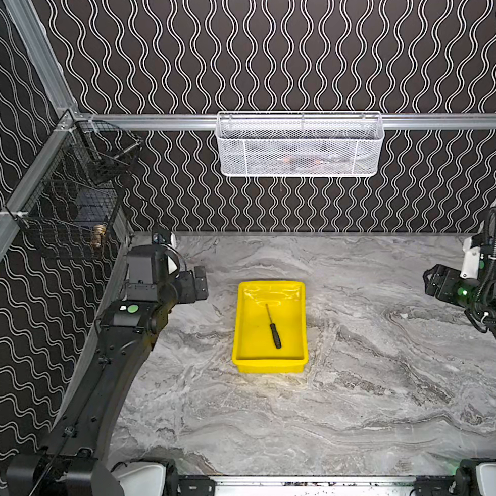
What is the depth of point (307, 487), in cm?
78.7
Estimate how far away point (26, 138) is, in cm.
79.3
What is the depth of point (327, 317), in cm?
103.8
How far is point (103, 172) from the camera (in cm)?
93.5
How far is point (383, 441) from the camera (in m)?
0.837
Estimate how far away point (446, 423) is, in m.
0.861
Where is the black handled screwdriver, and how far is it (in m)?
(277, 343), 0.965 m
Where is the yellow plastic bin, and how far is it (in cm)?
(254, 350), 95.9 cm
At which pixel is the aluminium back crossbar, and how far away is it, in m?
(112, 121), 0.938 m
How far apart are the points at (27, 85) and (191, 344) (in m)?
0.685
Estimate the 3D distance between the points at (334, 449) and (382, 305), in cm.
41.4
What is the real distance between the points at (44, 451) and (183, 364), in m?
0.541
